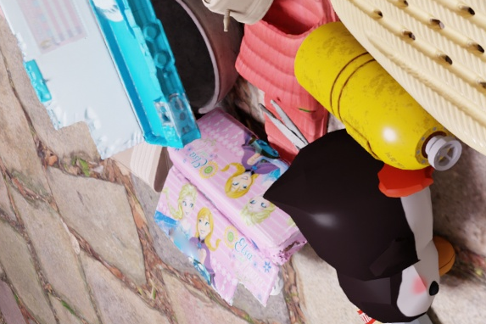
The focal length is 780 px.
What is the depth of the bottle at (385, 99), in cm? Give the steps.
Endpoints: (307, 34), (443, 171)
Actual size ≈ 15.3 cm
Apparent size = √((443 - 307)² + (171 - 34)²) = 193 px
Depth = focal length × actual size / apparent size = 780 × 15.3 / 193 = 61.8 cm
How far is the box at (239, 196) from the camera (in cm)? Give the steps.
Endpoints: (200, 134), (306, 242)
Actual size ≈ 16.0 cm
Apparent size = √((306 - 200)² + (242 - 134)²) = 151 px
Depth = focal length × actual size / apparent size = 780 × 16.0 / 151 = 82.6 cm
